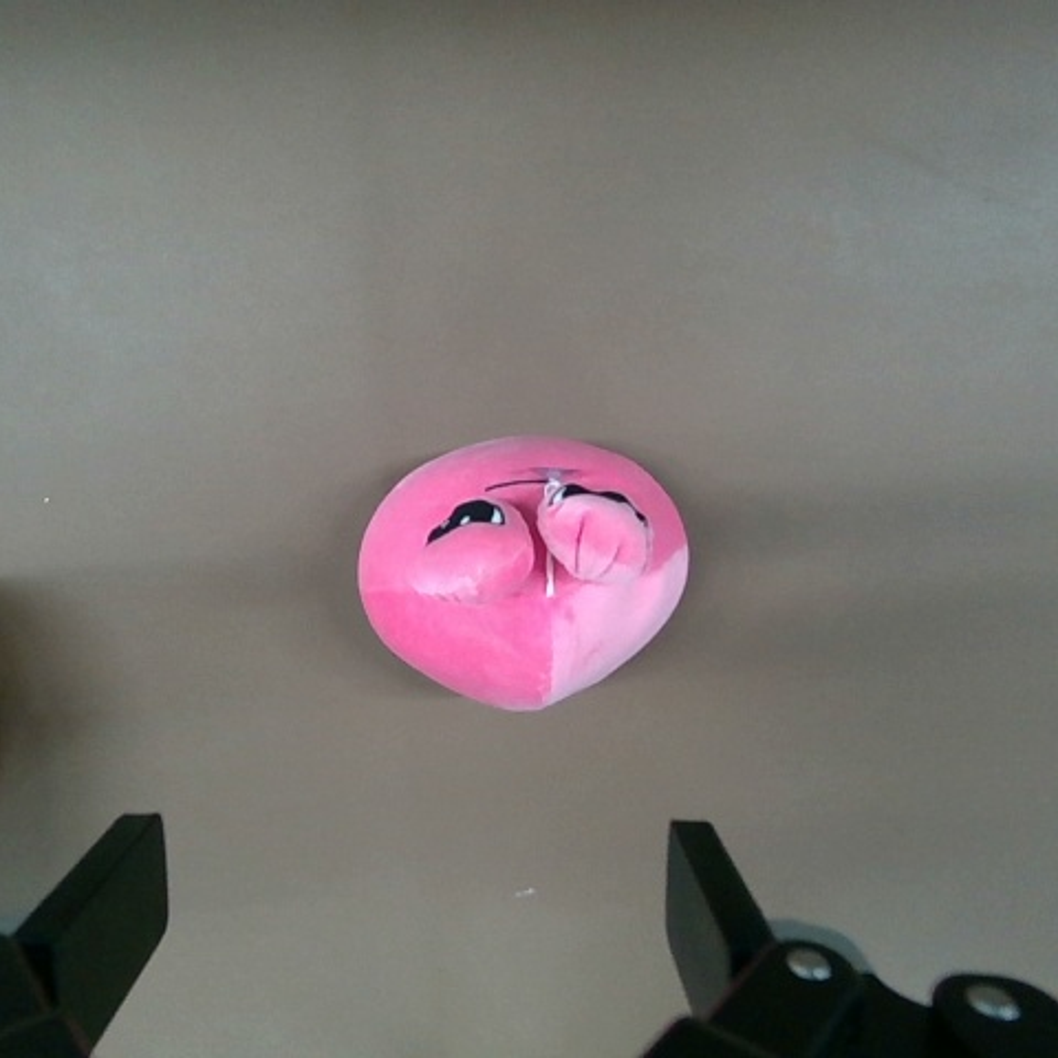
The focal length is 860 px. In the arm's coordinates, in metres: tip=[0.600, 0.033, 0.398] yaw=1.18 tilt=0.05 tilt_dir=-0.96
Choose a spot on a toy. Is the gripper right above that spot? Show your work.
Toy: pixel (525, 574)
Going straight down, the gripper lands at: (466, 590)
Gap right in the image ≈ 0.026 m
Gap up in the image ≈ 0.005 m
Image right, in the arm's axes = (cos(yaw), sin(yaw)) = (cos(1.18), sin(1.18)) = (0.381, 0.925)
Image up, in the arm's axes = (-sin(yaw), cos(yaw)) = (-0.925, 0.381)
Move = gap right × image right + gap up × image up = 0.026 × (0.381, 0.925) + 0.005 × (-0.925, 0.381) = (0.005, 0.026) m
Target = tip + move = (0.600, 0.033) + (0.005, 0.026) = (0.605, 0.059) m
Distance to move = √(0.005² + 0.026²) = 0.026 m
Lined up (within 0.02 m)? 0.026 ≥ 0.02, so no
